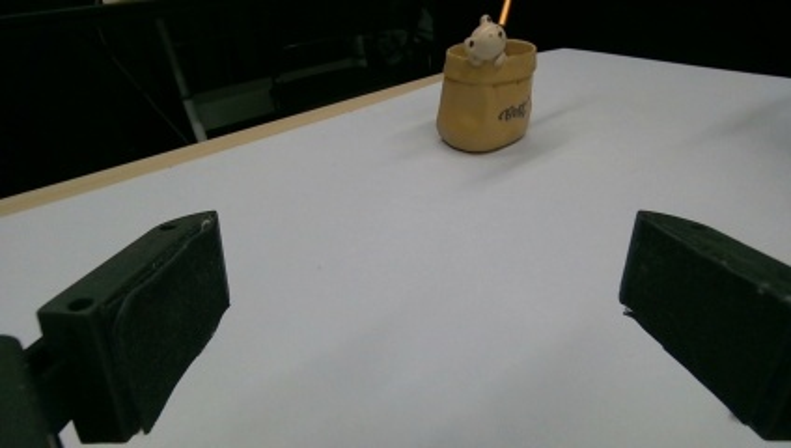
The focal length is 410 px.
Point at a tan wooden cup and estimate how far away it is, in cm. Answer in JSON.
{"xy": [487, 90], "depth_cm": 32.1}
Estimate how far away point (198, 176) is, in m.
0.36
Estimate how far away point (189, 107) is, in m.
1.50
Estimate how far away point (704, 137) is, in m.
0.35
